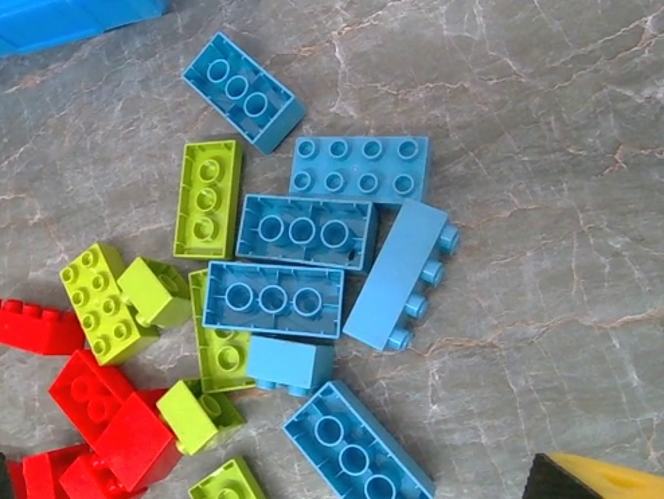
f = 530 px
If the light blue brick at (407,266) were turned to face away from the studs-up brick at (114,331), which way would it face in the image, right or left?
right

To reach the light blue brick at (407,266) starting at the studs-up brick at (114,331), which would be the wrong way to move in the image, right or left?
left

